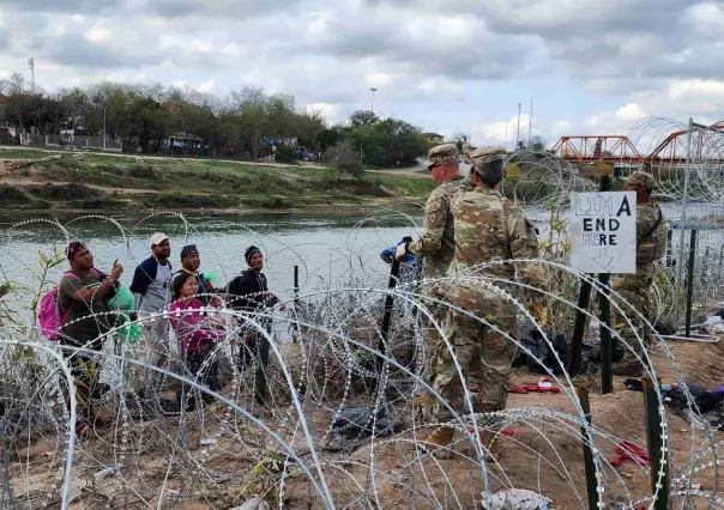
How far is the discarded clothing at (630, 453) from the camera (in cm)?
410.5
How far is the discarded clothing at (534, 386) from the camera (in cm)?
536.9
